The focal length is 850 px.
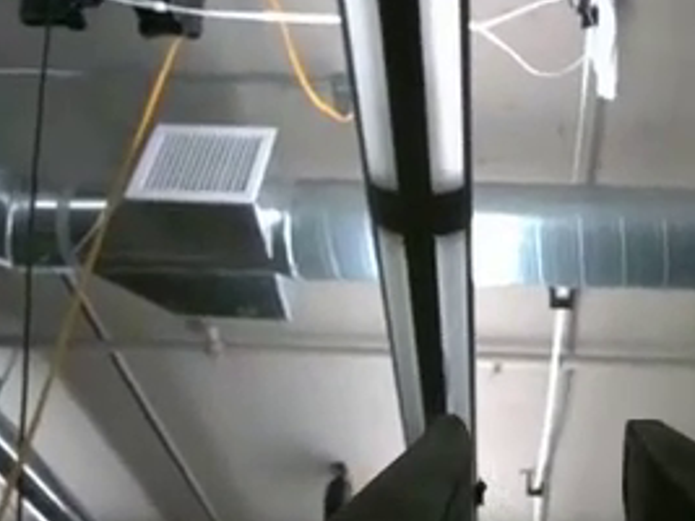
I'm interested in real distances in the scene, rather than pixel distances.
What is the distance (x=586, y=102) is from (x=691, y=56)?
0.936 ft

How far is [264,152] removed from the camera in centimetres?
243.0

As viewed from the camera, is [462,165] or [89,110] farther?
[89,110]

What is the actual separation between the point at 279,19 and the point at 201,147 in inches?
18.11

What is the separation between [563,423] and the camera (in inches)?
144.57

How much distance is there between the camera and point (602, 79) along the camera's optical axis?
80.94 inches

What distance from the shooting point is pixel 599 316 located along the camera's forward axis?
3.092 m

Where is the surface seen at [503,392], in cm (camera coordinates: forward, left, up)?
(353.1, -67.0, -56.1)

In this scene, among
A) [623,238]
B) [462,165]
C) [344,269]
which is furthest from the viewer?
[344,269]

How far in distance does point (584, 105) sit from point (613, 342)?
4.415 feet

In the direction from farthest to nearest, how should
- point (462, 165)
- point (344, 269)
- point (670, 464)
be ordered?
point (344, 269), point (462, 165), point (670, 464)

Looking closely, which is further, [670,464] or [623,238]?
[623,238]

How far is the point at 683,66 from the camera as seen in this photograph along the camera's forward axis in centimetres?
201.4

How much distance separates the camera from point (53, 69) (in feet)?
8.260

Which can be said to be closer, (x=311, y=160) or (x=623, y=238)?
(x=623, y=238)

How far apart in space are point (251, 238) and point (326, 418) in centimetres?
163.3

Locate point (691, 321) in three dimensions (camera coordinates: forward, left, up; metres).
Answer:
(3.031, -1.298, -0.227)

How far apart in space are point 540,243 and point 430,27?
911 millimetres

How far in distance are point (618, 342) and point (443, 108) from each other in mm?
2081

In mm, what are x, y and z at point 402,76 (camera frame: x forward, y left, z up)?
(1347, -90, 287)

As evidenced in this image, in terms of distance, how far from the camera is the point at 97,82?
8.318 feet

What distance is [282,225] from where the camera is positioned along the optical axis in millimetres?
2379

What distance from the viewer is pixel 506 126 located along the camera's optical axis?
7.423 ft
